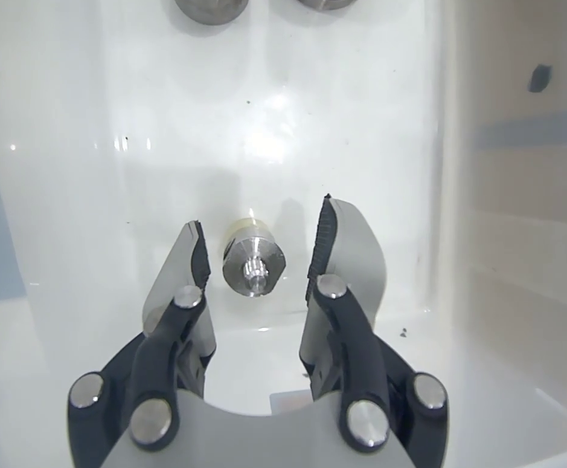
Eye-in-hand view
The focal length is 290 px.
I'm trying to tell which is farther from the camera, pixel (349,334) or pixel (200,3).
Pixel (200,3) lies farther out.
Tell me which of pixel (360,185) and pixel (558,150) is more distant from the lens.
My answer is pixel (360,185).
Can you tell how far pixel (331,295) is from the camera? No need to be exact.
The depth is 9 centimetres.
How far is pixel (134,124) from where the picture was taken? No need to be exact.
Around 14 centimetres.
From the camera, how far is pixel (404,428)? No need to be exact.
Maybe 7 centimetres.
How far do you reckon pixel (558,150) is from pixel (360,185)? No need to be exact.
About 8 centimetres apart.
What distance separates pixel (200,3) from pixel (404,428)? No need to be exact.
approx 16 centimetres
